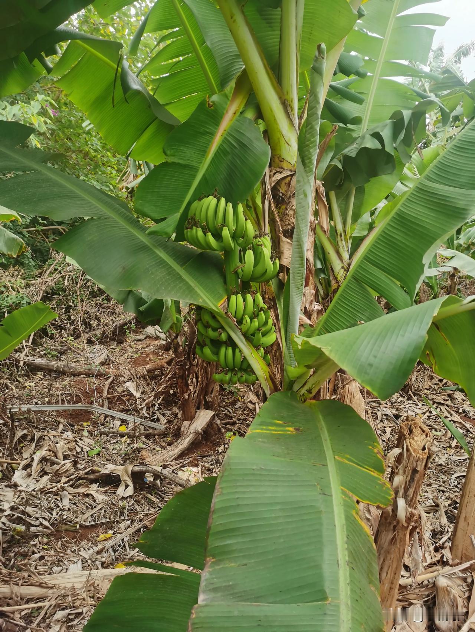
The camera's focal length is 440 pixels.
What's the depth of the unripe banana at (x=211, y=215) in this frame? Report lengths in meters. Round it. Roughly 1.6 m.
Give me the width of the large banana leaf at (x=205, y=162), please. Report lengths in meters. Round it. Around 0.4 m, I'd say.
How far does the unripe banana at (x=211, y=215) sit from the large banana leaf at (x=205, y=162)? Report lengths in meters. Round it. It's about 0.3 m.
